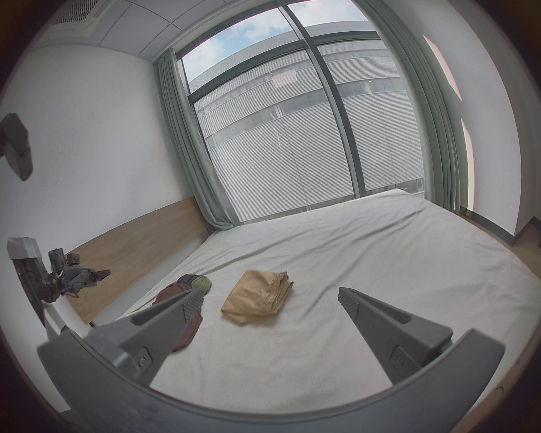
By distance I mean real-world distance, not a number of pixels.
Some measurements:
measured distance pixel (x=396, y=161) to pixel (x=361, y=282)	49.0 in
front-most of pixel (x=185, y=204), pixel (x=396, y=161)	pixel (x=396, y=161)
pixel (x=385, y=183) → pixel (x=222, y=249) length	60.7 in
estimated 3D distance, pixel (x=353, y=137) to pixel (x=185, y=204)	66.9 in
